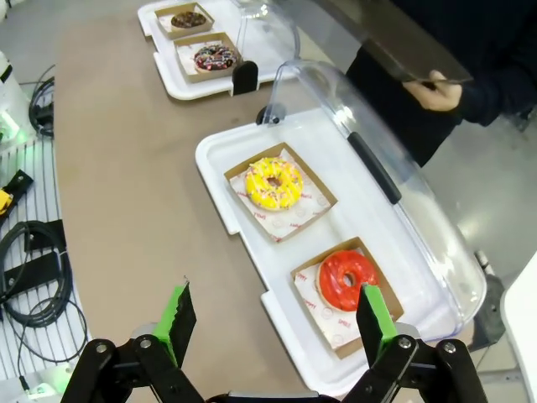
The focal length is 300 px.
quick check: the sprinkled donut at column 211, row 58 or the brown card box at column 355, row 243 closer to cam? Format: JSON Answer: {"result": "brown card box"}
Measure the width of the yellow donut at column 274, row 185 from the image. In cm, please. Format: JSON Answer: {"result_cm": 9.2}
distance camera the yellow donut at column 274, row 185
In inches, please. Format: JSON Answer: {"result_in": 19.3}
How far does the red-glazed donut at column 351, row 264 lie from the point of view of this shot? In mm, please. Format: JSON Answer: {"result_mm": 435}
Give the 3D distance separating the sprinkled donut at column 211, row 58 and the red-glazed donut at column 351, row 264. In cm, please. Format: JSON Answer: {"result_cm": 49.3}
